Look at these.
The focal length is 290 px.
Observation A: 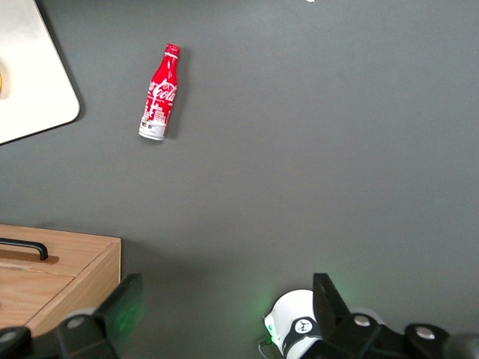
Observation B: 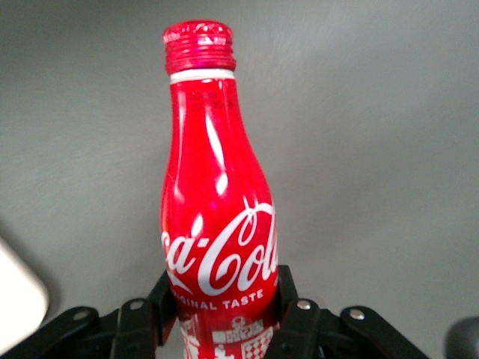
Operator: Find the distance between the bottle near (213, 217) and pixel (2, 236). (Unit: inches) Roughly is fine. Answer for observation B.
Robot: 11 inches
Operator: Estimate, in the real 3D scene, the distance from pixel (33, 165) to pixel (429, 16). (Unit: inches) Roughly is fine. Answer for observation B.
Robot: 16 inches
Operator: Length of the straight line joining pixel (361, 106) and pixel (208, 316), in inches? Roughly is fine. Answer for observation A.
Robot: 25 inches
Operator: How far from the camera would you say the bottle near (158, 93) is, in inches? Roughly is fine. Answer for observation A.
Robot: 22 inches
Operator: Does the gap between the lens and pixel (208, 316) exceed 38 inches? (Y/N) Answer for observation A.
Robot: N
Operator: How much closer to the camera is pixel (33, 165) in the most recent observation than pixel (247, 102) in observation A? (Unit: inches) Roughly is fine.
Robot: 14 inches
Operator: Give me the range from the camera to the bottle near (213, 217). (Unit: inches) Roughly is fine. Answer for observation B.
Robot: 4 inches
